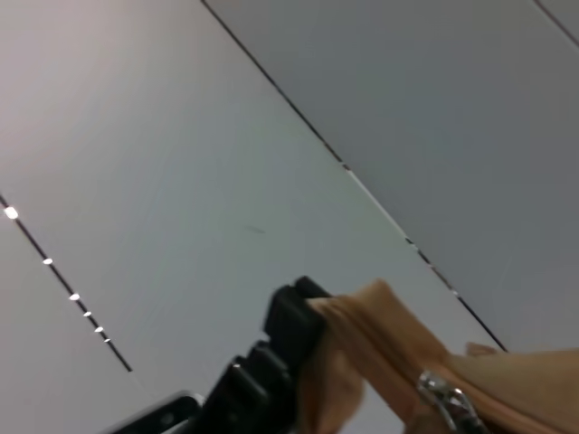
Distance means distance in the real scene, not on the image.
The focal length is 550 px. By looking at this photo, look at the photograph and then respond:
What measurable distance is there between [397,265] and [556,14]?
42.6cm

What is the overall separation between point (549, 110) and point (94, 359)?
1.915 feet

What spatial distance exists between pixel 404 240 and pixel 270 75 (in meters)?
0.317

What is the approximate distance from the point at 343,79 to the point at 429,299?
334 millimetres

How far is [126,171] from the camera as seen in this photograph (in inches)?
29.79

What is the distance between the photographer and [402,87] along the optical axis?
62.7 cm

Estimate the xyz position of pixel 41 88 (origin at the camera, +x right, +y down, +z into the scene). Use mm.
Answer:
(-353, -181, 768)

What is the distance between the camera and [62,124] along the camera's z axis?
29.92 inches

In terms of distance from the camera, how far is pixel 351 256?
783mm

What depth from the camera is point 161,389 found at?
2.273 ft

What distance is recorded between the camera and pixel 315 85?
2.474 ft

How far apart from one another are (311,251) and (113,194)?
282 mm

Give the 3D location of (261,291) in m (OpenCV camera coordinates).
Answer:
(-0.047, 0.100, 0.745)

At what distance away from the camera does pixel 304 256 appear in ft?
2.523

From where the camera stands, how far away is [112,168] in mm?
755

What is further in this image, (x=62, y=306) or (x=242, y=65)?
(x=242, y=65)

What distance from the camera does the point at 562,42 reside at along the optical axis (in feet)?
1.479

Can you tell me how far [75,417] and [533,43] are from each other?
0.640 metres

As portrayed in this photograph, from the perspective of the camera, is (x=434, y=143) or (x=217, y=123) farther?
(x=217, y=123)

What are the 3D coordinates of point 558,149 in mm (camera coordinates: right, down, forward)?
(247, -65, 520)
